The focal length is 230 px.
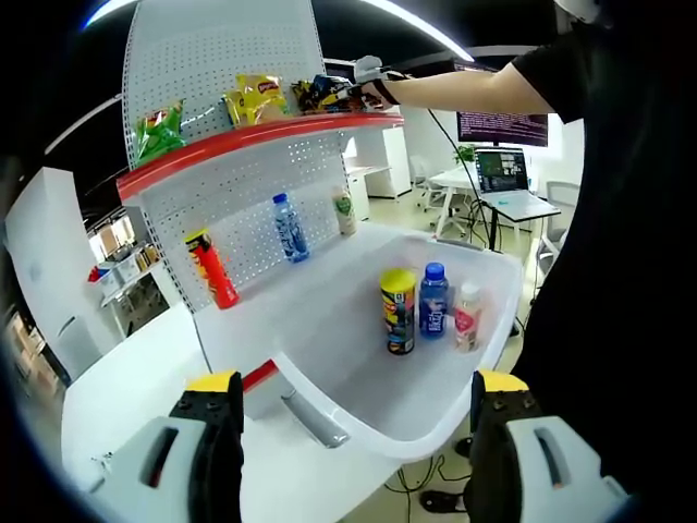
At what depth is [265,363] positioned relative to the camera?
0.36 metres

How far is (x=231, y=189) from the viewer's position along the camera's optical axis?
0.56 m

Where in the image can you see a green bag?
(160, 131)

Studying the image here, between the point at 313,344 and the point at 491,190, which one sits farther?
the point at 491,190

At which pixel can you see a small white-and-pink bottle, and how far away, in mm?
(467, 317), 422 mm

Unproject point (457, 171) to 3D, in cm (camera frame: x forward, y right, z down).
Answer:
(248.0, 126.1, -115.4)

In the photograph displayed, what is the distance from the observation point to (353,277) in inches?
18.19

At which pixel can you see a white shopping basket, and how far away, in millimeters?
(492, 272), 411 millimeters

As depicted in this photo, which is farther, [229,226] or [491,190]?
[491,190]

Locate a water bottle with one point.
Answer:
[290, 227]

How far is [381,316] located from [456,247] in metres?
0.23

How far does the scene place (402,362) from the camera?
0.50m

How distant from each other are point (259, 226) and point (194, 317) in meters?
0.34

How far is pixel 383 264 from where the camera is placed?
1.688ft

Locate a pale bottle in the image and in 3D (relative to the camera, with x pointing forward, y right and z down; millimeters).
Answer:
(345, 209), at (754, -34, -184)

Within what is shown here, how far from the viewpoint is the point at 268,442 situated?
0.35m

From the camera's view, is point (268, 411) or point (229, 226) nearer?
point (268, 411)

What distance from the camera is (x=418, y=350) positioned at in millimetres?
514

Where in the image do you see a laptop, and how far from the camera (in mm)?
(503,174), 867 mm

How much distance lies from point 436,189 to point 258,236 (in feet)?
7.97

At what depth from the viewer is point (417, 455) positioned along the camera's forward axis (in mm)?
148

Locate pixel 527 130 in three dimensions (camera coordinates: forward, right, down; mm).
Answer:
(700, 796, -625)
